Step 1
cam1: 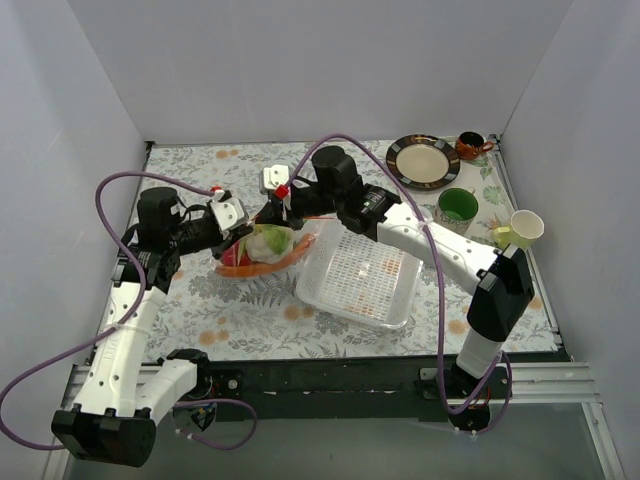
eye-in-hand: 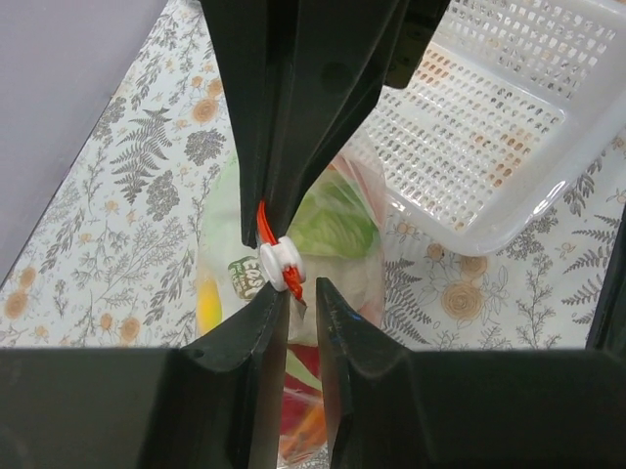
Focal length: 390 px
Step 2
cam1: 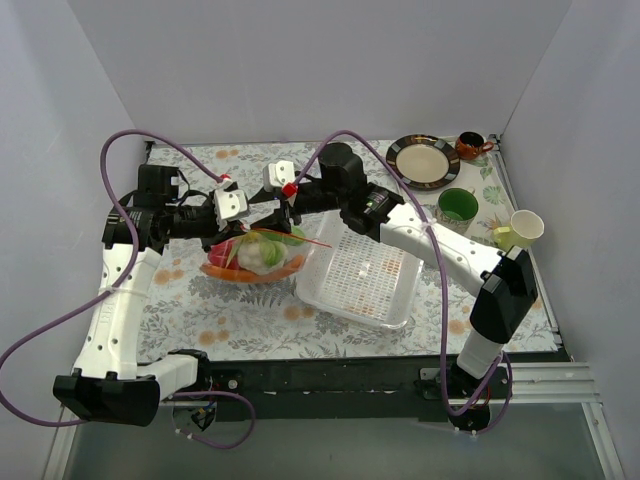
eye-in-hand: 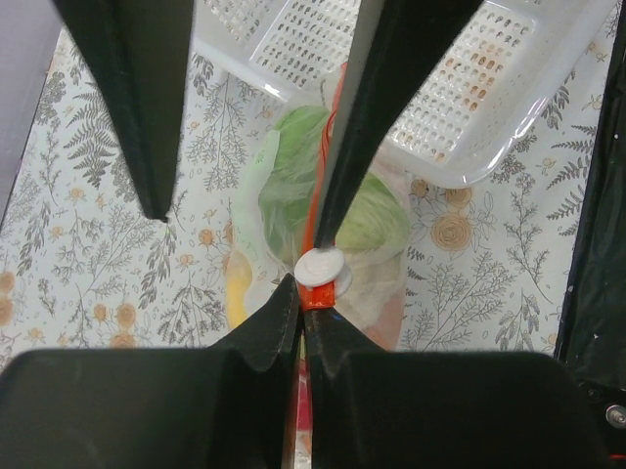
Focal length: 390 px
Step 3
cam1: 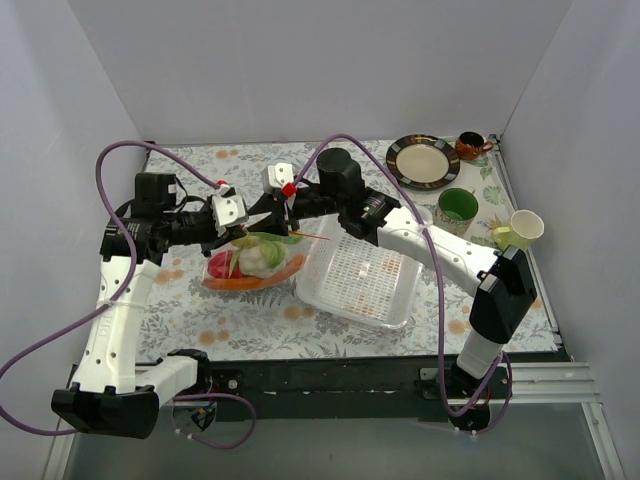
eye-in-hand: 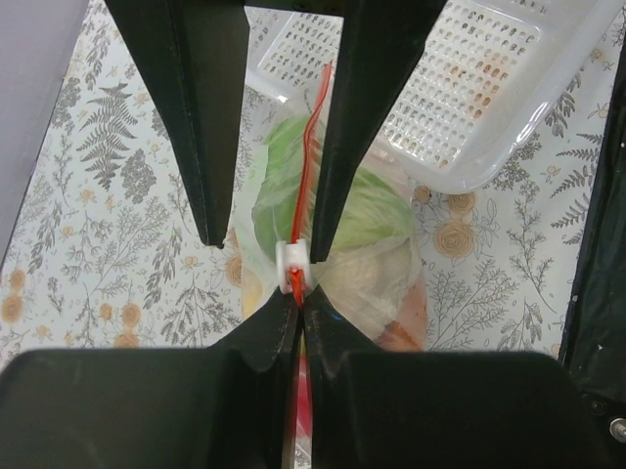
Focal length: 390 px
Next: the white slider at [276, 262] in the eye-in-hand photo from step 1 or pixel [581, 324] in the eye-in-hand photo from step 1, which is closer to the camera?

The white slider at [276, 262] in the eye-in-hand photo from step 1

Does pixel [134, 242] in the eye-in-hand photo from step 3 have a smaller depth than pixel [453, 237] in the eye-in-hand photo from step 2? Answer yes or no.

No

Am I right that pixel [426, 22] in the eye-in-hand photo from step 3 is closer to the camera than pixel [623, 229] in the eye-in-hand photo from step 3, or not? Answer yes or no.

Yes

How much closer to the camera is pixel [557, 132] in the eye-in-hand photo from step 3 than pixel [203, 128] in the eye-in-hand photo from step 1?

16.3 centimetres

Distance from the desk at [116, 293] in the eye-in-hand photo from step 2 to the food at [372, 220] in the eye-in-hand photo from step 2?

40.6 centimetres

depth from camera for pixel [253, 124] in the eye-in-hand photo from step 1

11.4 centimetres

